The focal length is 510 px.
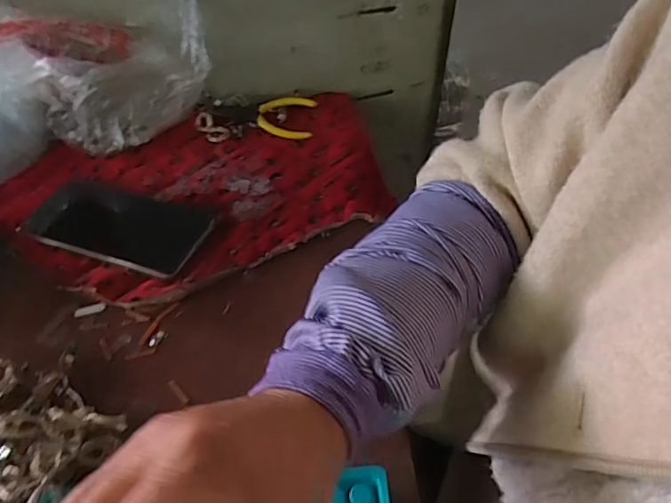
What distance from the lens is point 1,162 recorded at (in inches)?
20.10

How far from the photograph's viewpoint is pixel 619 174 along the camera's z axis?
24.2 cm

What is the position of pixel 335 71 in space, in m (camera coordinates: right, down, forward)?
(-0.001, -0.210, 0.598)

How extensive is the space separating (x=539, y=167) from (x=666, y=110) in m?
0.083

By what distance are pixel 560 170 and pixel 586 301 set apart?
74 mm

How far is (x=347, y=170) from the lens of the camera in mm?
501

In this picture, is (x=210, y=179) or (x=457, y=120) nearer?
(x=210, y=179)

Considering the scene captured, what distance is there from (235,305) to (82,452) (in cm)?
15.1

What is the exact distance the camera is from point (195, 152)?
0.538 m

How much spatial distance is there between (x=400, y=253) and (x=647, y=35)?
0.541ft

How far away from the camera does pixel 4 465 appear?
310 millimetres

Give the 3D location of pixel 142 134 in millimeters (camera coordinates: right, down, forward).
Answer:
(-205, -124, 534)

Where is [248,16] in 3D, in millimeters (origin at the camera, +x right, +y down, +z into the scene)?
(-93, -251, 542)

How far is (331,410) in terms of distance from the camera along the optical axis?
9.16 inches

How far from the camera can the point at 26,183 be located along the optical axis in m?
0.513

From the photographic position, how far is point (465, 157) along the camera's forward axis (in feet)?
1.134

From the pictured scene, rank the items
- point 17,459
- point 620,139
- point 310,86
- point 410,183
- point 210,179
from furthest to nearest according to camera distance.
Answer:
1. point 410,183
2. point 310,86
3. point 210,179
4. point 17,459
5. point 620,139

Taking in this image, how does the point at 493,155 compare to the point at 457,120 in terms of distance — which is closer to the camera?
the point at 493,155

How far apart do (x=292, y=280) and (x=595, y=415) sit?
0.255 metres

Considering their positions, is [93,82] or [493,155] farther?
[93,82]

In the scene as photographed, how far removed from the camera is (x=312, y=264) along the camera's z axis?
0.447 m

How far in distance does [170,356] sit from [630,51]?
1.143 feet

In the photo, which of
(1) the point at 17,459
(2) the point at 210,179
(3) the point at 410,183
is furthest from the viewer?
(3) the point at 410,183
